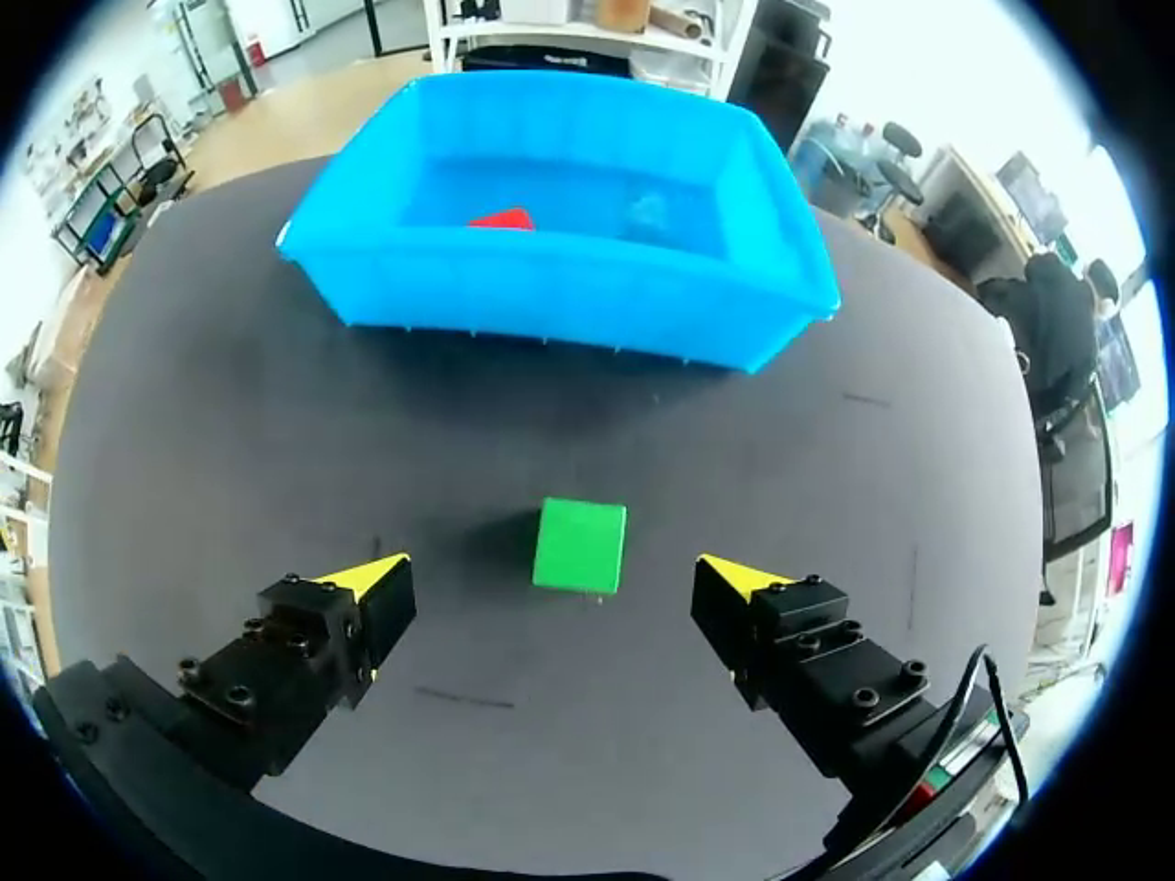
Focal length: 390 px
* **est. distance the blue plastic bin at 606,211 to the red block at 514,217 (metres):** 0.075
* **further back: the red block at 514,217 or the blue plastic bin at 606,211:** blue plastic bin
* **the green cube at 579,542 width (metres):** 0.028
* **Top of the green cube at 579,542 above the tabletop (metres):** 0.028
